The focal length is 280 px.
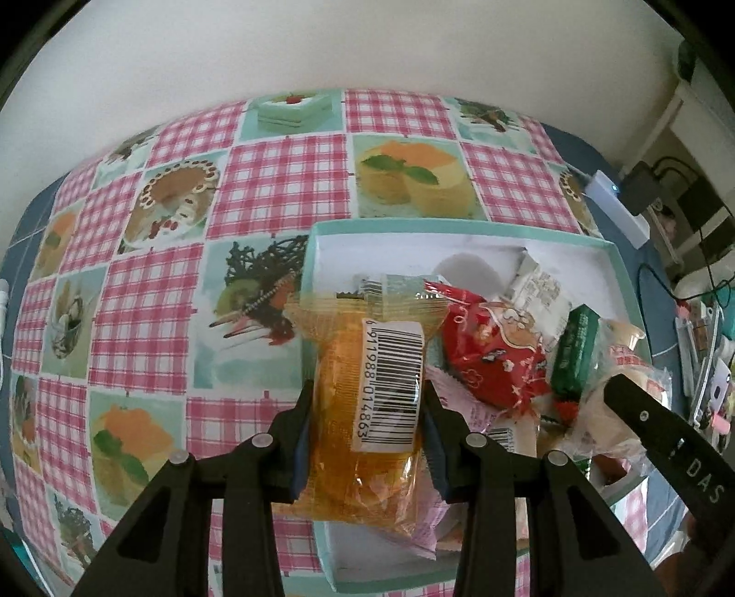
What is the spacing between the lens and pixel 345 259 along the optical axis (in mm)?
192

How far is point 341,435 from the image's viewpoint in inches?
3.28

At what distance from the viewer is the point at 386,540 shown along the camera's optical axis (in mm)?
132

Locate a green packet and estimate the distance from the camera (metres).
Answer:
(574, 349), 0.156 metres

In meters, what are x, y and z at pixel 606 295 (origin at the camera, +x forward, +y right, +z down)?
(0.203, 0.237, -0.019)

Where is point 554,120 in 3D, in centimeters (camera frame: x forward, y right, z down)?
(30.2, 31.1, -32.2)

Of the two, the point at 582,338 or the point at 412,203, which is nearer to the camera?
the point at 582,338

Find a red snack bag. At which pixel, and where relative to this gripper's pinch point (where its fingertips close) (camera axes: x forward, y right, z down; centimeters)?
(492, 349), offset (0.2, 6.4, -1.7)

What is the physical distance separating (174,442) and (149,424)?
0.026 meters

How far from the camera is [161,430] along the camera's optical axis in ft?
0.478

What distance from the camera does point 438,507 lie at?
0.095 m

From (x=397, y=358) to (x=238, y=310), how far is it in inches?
5.17

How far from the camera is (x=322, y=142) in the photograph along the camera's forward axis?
0.237m

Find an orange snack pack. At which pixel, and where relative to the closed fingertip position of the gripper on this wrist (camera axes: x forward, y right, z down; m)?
(363, 368), offset (-0.040, -0.001, -0.018)

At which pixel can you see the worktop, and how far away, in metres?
[276,184], 0.219 metres

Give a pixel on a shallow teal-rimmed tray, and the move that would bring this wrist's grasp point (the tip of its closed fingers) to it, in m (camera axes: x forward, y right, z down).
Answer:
(460, 225), offset (0.055, 0.067, -0.098)

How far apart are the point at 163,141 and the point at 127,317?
0.753 ft

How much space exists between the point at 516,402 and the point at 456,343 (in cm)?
4.5

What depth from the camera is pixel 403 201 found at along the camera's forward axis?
0.721ft

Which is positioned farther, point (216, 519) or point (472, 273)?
point (472, 273)

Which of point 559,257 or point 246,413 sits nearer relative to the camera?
point 246,413

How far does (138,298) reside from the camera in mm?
178

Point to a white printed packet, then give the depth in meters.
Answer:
(538,294), 0.175 meters
